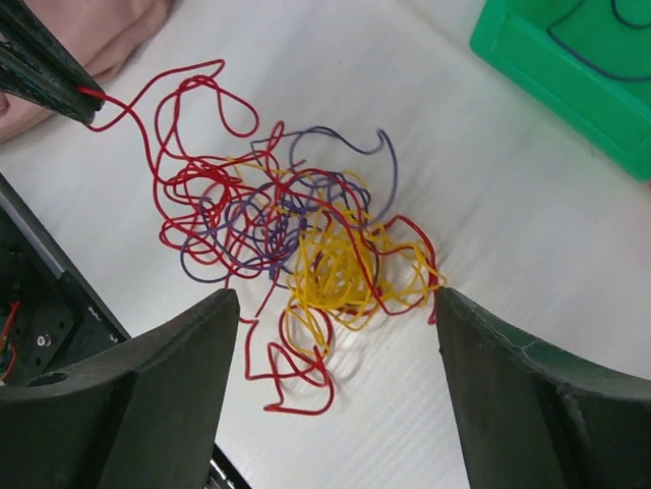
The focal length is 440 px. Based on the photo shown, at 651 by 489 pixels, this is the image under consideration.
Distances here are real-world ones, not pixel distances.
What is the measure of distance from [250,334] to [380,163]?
15.0 cm

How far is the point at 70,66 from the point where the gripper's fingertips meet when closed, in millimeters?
127

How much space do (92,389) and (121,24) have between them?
0.40 m

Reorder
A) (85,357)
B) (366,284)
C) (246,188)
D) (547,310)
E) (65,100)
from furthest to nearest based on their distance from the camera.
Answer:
(85,357)
(246,188)
(366,284)
(547,310)
(65,100)

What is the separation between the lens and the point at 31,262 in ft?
1.32

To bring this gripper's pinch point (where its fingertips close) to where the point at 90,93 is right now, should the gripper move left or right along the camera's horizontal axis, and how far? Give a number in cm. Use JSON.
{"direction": "left", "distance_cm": 9.4}

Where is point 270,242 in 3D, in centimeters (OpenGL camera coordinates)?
(-3.8, 0.1, -30.7)

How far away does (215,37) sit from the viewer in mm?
365

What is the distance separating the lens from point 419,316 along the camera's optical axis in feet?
0.88

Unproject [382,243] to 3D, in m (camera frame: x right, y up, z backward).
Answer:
(0.037, 0.000, -0.280)

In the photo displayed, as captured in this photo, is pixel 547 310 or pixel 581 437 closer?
pixel 581 437

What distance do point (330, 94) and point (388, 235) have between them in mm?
114

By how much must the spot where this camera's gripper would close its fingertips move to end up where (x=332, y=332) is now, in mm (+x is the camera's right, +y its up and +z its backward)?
(2, -40, -139)

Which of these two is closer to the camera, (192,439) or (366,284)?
(192,439)

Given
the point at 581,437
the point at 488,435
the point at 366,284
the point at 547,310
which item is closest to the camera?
the point at 581,437

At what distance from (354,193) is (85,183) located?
0.864 feet

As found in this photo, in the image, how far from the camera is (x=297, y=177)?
0.30m

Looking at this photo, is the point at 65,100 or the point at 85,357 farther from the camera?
the point at 85,357

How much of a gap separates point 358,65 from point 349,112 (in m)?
0.03

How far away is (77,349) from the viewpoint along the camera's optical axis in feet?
1.23

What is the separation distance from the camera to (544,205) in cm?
24.8

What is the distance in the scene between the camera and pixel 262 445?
29.9 cm

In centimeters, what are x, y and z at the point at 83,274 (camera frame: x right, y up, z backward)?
(-21.2, -2.6, -39.0)

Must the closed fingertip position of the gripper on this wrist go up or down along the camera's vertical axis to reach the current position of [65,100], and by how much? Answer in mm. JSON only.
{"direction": "up", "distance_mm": 71}

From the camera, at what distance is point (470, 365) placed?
11.0 centimetres

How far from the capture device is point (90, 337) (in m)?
0.37

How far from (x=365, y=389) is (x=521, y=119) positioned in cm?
19.1
